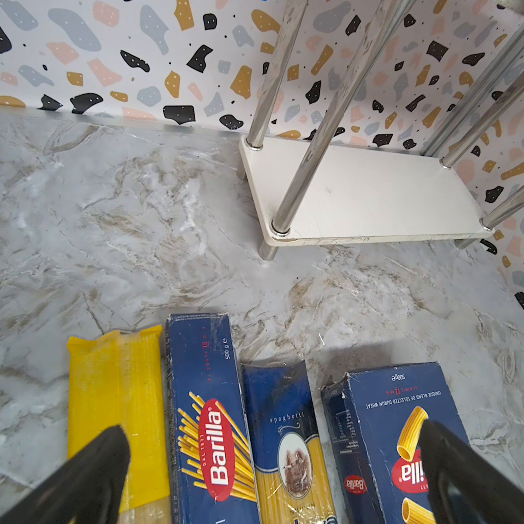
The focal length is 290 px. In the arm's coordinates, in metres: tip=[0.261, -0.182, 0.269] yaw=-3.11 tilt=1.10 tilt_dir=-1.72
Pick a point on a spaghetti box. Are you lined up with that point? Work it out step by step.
Spaghetti box: pixel (212, 464)
Spot straight below the gripper: (194, 470)
Offset right in the image ~ 0.015 m
Offset up in the image ~ 0.004 m
Image right, in the arm's axes = (cos(yaw), sin(yaw)) = (cos(-3.11), sin(-3.11)) = (-1.000, -0.032)
Image up, in the arm's axes = (-sin(yaw), cos(yaw)) = (0.032, -1.000)
Move = offset right * image right + offset up * image up = 0.015 * (-1.000, -0.032) + 0.004 * (0.032, -1.000) = (-0.015, -0.004) m
New position = tip + move = (0.261, -0.182) + (-0.015, -0.004) = (0.246, -0.186) m
Distance to move = sqrt((-0.015)**2 + (-0.004)**2) = 0.016 m
Lined up (within 0.02 m)? 0.016 < 0.02, so yes
